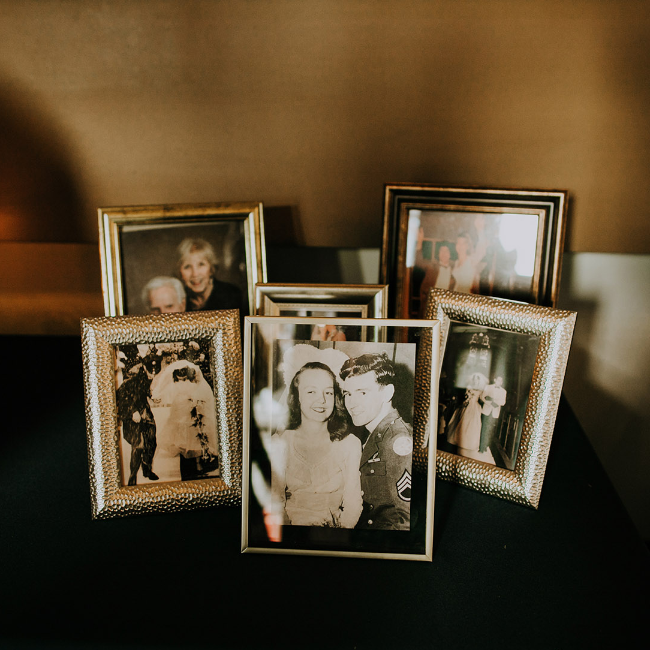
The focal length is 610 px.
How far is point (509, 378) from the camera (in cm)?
70.7
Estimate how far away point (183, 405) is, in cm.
70.0
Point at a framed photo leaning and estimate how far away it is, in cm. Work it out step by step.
Pixel: (338, 439)
Opposite edges: (338, 554), (340, 318)
Span in the image = sqrt((340 - 338)^2 + (554 - 318)^2) = 236 px
Real span: about 25.5 cm
Depth = focal length * real span / span in the image = 610 * 25.5 / 236 = 65.9 cm
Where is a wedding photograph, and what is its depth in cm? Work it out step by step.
Pixel: (484, 393)
Opposite edges: (478, 460), (491, 327)
Span in the image = sqrt((491 - 478)^2 + (460 - 327)^2) = 134 px
Real span: about 15.9 cm
Depth = focal length * real span / span in the image = 610 * 15.9 / 134 = 72.4 cm
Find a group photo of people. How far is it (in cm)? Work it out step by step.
Pixel: (342, 435)
Opposite edges: (338, 526), (344, 342)
Span in the image = sqrt((344 - 338)^2 + (526 - 342)^2) = 184 px
Real span: about 19.8 cm
Depth = focal length * real span / span in the image = 610 * 19.8 / 184 = 65.6 cm
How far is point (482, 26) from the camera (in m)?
0.83
